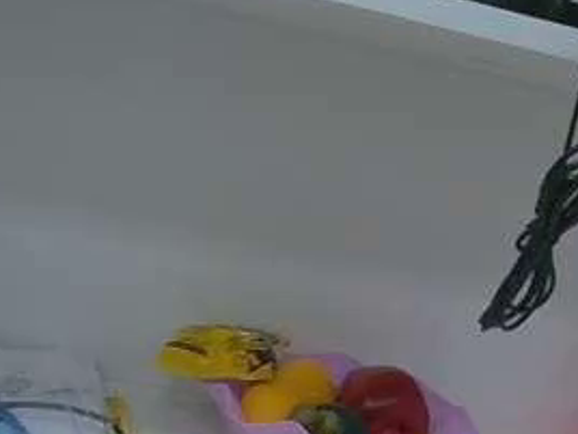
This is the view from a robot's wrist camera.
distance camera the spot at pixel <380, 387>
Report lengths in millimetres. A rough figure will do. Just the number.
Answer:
662
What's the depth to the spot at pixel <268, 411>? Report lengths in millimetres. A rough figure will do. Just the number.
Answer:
627
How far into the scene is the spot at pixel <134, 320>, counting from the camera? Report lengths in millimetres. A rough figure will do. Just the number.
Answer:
747
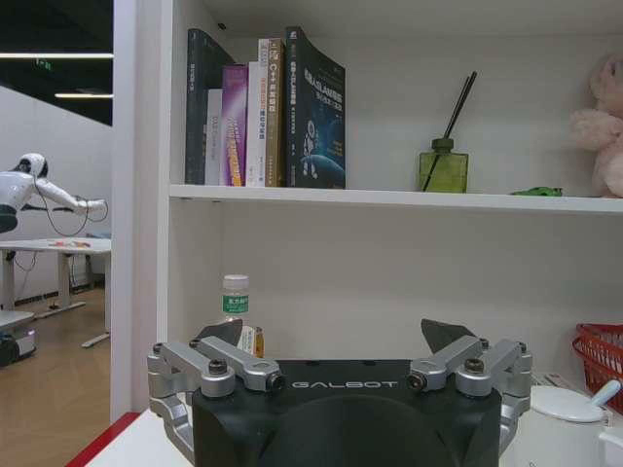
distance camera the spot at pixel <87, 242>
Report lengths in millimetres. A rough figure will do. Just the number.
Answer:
3426
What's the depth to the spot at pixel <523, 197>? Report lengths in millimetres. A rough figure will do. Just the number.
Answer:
497
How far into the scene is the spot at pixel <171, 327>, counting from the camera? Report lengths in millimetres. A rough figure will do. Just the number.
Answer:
610
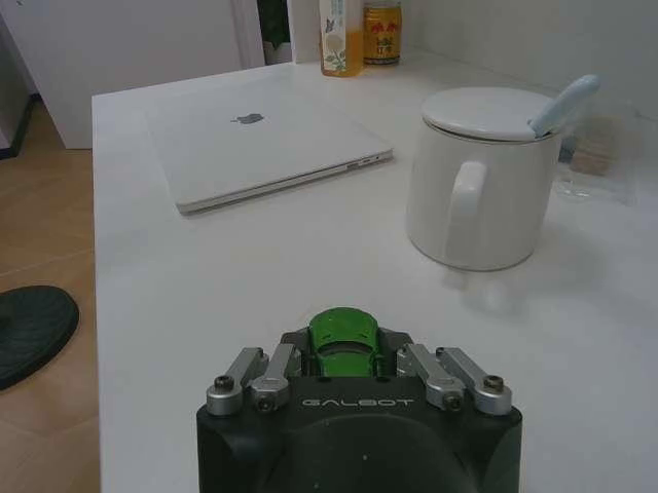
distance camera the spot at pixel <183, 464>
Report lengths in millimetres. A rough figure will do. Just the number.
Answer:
179
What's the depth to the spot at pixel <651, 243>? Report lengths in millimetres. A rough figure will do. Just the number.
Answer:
281
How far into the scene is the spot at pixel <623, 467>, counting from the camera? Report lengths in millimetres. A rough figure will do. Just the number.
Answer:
168
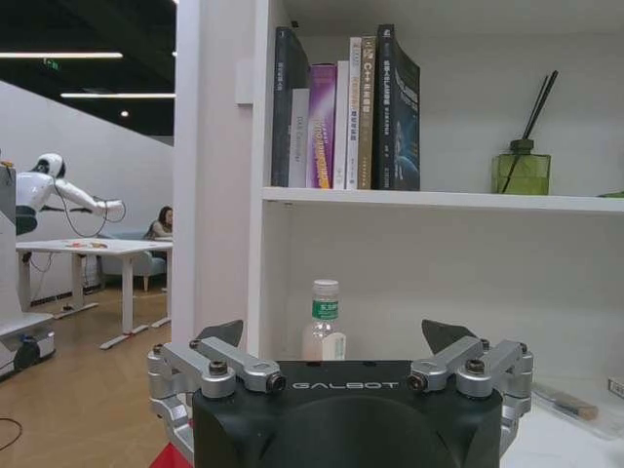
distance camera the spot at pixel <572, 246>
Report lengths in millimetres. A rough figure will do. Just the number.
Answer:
744
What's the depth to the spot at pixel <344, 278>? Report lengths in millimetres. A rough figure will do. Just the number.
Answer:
802
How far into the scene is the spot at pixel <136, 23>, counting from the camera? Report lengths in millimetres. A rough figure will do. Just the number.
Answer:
5463
